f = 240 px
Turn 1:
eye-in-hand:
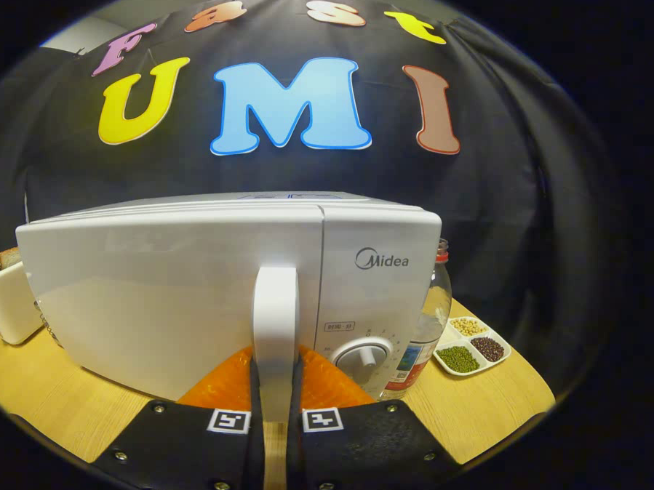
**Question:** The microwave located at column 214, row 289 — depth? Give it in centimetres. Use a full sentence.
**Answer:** Along the camera's viewing axis, the microwave located at column 214, row 289 is 11.3 centimetres out.

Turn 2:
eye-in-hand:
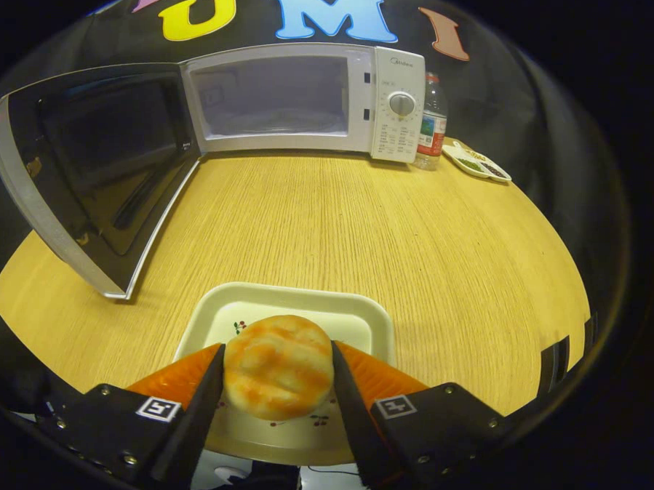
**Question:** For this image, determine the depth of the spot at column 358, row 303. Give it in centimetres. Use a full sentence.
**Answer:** The spot at column 358, row 303 has a depth from the camera of 17.9 centimetres.

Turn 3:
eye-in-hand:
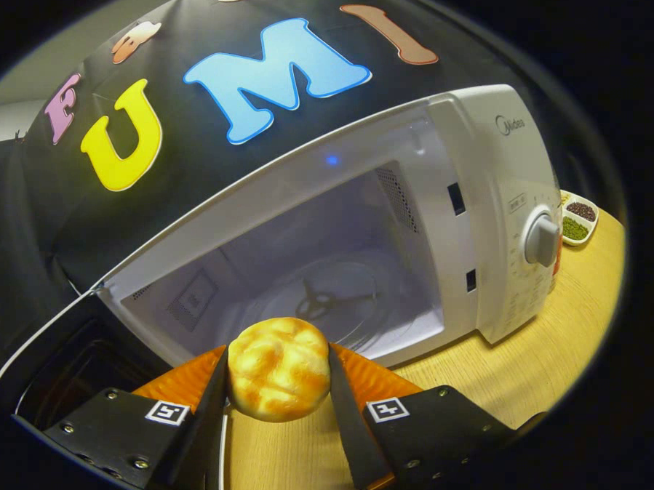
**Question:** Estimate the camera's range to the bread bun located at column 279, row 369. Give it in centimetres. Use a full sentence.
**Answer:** From where the picture was taken, the bread bun located at column 279, row 369 is about 10.1 centimetres away.

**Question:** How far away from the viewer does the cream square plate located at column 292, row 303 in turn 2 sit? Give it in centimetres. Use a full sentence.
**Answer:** The depth of the cream square plate located at column 292, row 303 in turn 2 is 18.3 centimetres.

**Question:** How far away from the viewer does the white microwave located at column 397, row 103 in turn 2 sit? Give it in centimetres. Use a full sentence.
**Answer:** Relative to the camera, the white microwave located at column 397, row 103 in turn 2 sits at a depth of 28.3 centimetres.

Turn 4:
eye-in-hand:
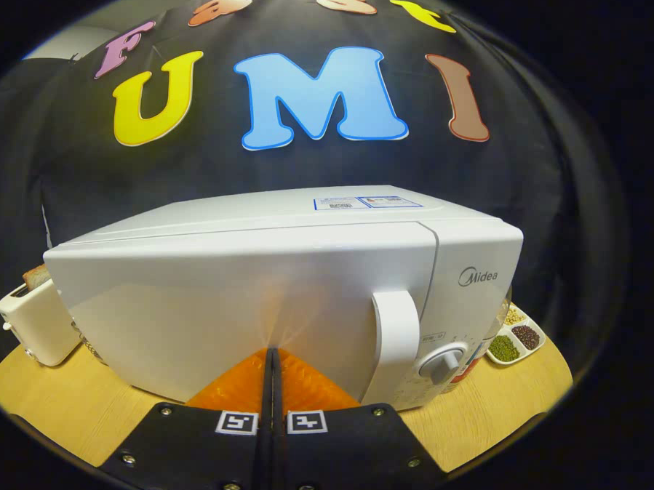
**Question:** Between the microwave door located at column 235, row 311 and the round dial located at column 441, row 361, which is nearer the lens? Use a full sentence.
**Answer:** Between the round dial located at column 441, row 361 and the microwave door located at column 235, row 311, the lens is nearest to the microwave door.

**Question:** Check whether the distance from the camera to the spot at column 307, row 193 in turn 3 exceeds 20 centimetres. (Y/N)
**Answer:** N

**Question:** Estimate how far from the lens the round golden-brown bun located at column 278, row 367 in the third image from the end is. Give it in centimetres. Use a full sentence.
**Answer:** From where the picture was taken, the round golden-brown bun located at column 278, row 367 in the third image from the end is about 10.0 centimetres away.

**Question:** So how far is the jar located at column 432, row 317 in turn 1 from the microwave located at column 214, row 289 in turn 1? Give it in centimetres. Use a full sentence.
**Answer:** The microwave located at column 214, row 289 in turn 1 lies at a distance from the jar located at column 432, row 317 in turn 1 of about 17.4 centimetres.

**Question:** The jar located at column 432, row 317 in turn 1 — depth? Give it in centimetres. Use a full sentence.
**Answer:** The range from the camera to the jar located at column 432, row 317 in turn 1 is 18.4 centimetres.

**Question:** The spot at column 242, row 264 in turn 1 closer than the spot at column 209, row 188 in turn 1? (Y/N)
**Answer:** Y

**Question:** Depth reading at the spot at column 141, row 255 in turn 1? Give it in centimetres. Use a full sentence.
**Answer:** The picture puts the spot at column 141, row 255 in turn 1 at a depth of 10.1 centimetres.

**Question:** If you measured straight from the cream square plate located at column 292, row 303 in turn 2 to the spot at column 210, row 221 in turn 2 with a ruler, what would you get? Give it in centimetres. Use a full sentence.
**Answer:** Going straight from the cream square plate located at column 292, row 303 in turn 2 to the spot at column 210, row 221 in turn 2 covers 16.2 centimetres.

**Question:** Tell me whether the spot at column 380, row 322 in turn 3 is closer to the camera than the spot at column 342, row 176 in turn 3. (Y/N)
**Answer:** N

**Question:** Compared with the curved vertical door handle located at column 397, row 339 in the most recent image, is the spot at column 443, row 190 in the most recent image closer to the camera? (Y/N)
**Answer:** N

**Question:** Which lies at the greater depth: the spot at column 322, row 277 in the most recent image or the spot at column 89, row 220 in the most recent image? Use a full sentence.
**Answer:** For the spot at column 322, row 277 in the most recent image versus the spot at column 89, row 220 in the most recent image, the deeper object is the spot at column 89, row 220 in the most recent image.

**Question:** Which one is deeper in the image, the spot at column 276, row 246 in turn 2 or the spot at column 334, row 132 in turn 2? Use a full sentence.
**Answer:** Of the spot at column 334, row 132 in turn 2 and the spot at column 276, row 246 in turn 2, the one farther from the camera is the spot at column 334, row 132 in turn 2.

